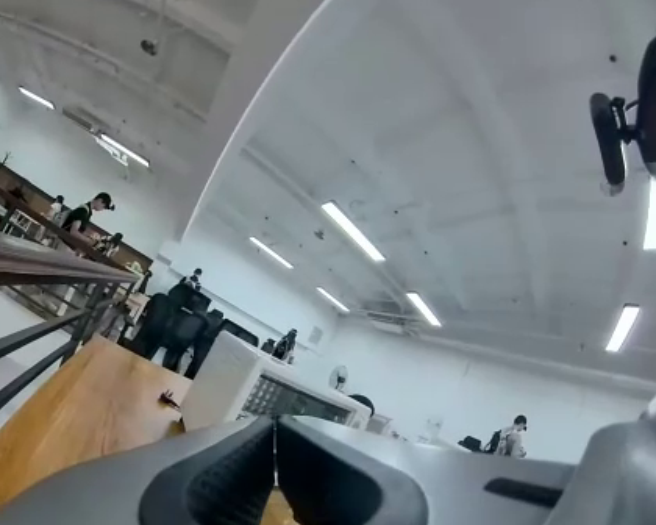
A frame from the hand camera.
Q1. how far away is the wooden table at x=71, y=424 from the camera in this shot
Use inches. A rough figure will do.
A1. 7 inches

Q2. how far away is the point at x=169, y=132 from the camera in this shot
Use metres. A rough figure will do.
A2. 3.39 metres

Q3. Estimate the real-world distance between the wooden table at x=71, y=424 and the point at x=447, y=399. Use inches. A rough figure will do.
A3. 216 inches

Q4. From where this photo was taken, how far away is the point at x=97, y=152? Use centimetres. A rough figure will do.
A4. 340 centimetres

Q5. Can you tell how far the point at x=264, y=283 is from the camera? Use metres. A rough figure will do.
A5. 5.66 metres

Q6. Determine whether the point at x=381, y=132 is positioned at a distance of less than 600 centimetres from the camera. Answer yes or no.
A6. yes

